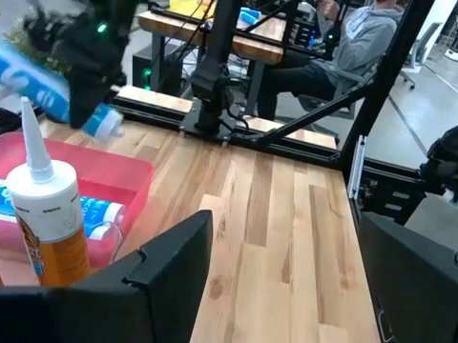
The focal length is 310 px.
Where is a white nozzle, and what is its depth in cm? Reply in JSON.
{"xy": [38, 157], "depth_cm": 24.0}
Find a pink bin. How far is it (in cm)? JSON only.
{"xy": [114, 176], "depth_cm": 57.2}
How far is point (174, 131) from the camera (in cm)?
77.2
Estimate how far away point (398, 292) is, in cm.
8.2
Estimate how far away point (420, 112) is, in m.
3.80
